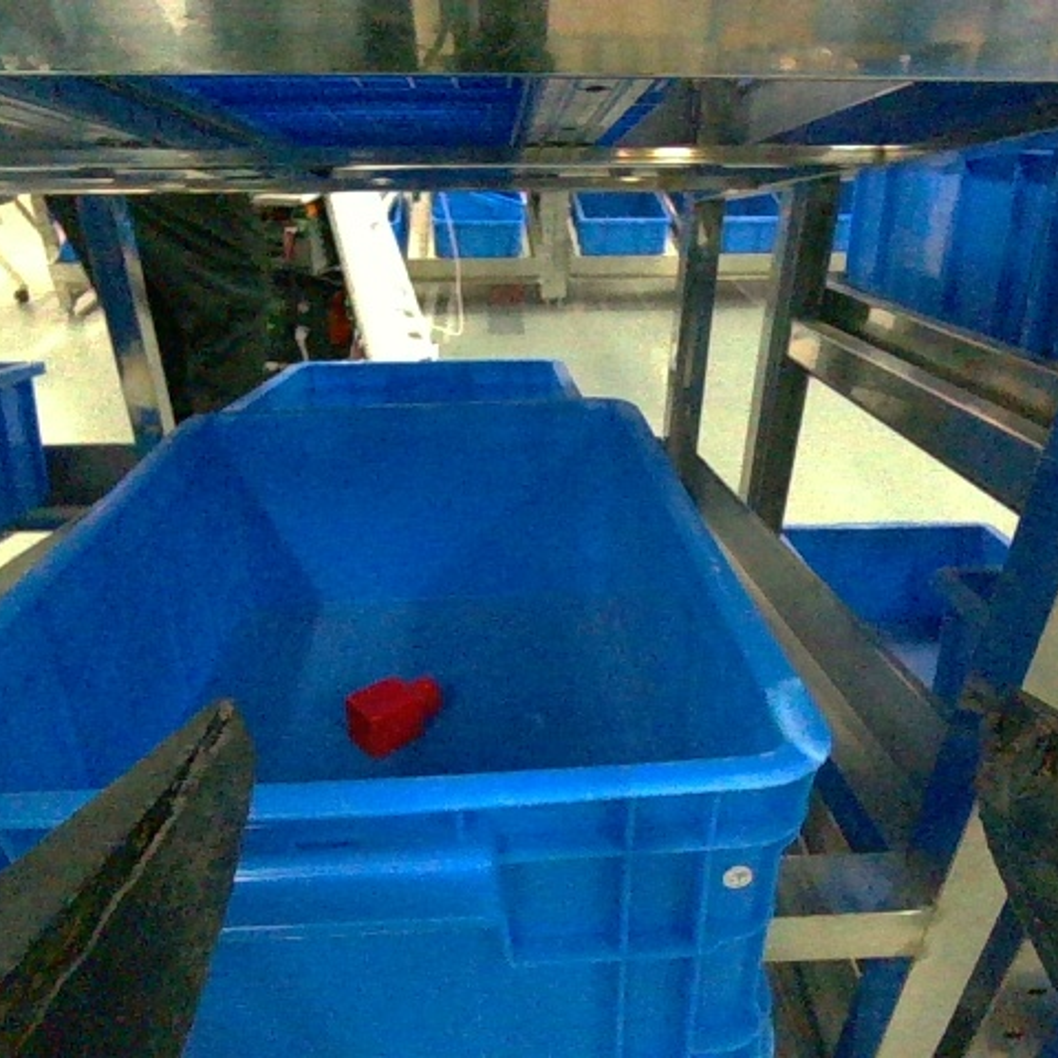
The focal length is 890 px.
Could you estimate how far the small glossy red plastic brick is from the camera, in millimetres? Its depth is about 540 millimeters.
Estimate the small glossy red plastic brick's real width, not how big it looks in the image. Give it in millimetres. 41 millimeters wide.
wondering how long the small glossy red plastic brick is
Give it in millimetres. close to 65 millimeters
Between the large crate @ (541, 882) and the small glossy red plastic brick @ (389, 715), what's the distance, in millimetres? Straight line: 271 millimeters.
